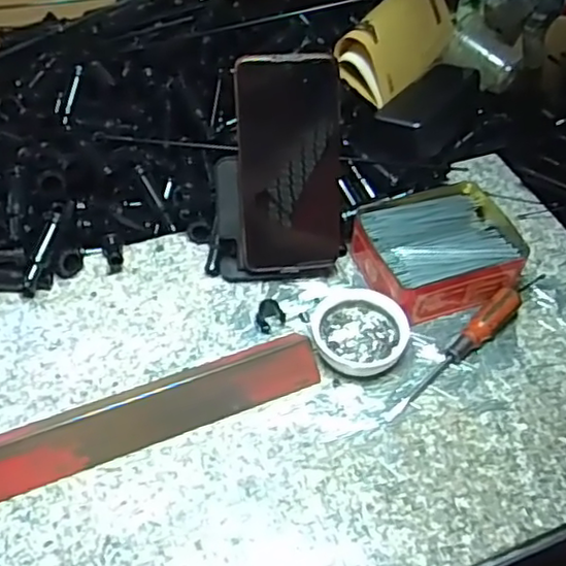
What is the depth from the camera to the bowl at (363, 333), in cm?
51.8
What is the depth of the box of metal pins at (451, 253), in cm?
55.9
